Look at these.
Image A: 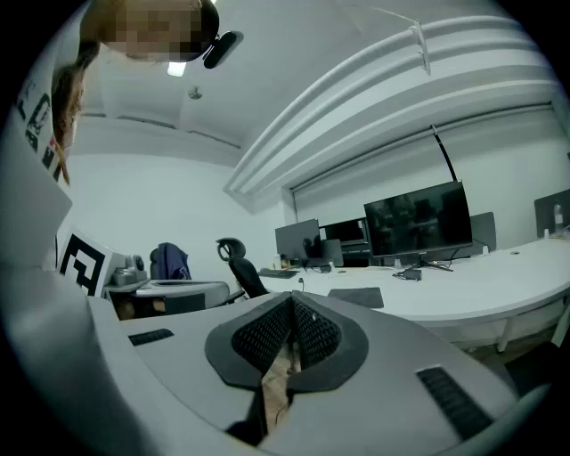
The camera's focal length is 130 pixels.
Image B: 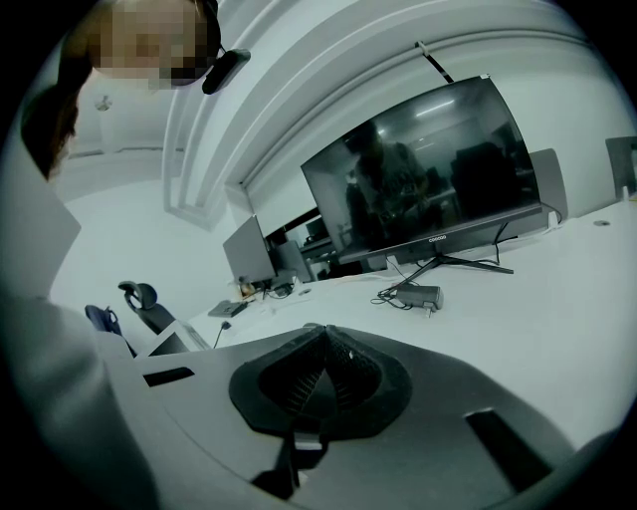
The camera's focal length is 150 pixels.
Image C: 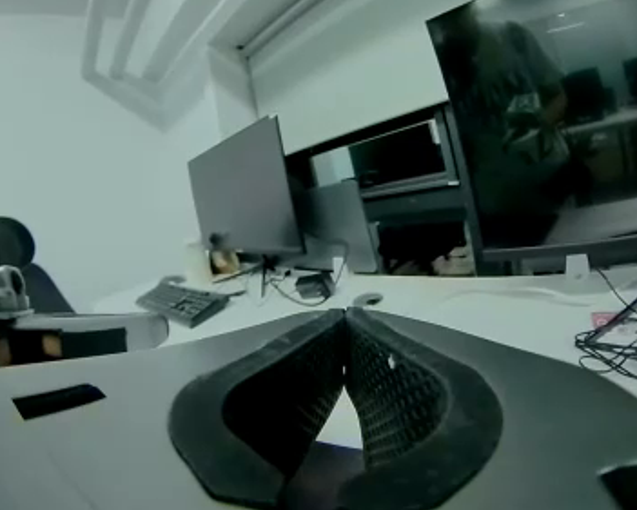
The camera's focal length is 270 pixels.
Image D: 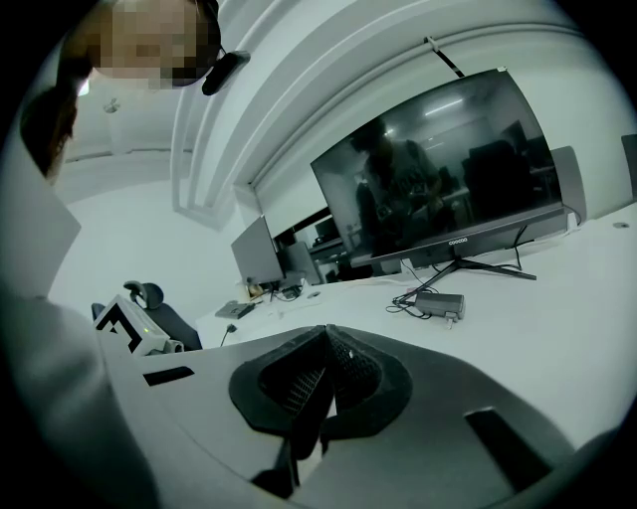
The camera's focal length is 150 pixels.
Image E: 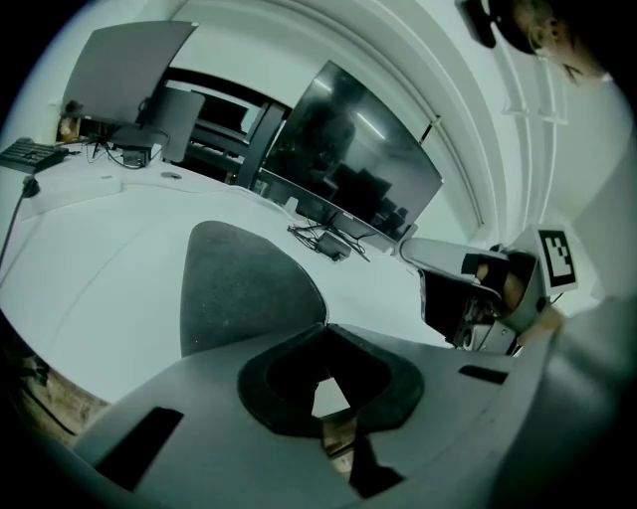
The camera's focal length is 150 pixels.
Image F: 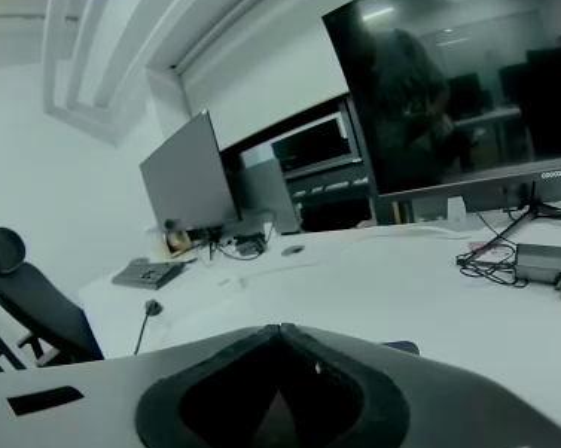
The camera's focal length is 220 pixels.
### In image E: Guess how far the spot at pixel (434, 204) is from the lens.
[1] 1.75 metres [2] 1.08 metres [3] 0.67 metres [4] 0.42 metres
[2] 1.08 metres

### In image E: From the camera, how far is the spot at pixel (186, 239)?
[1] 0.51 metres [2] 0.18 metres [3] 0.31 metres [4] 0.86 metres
[2] 0.18 metres

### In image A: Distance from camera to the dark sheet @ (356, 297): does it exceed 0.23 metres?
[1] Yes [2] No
[1] Yes

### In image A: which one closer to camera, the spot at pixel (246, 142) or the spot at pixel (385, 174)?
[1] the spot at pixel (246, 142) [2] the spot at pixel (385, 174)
[2] the spot at pixel (385, 174)

